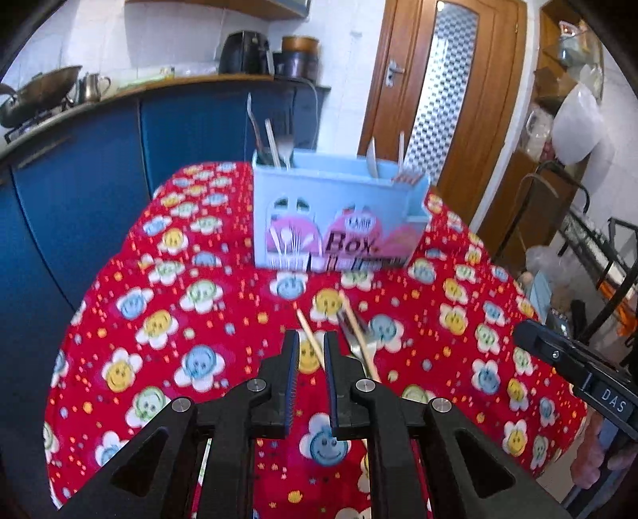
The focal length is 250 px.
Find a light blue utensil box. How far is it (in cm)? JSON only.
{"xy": [324, 215], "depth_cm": 21.8}
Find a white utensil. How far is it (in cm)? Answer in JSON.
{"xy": [269, 127], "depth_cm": 20.3}
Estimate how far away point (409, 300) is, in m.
0.244
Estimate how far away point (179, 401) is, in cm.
6.4
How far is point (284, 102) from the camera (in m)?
0.973
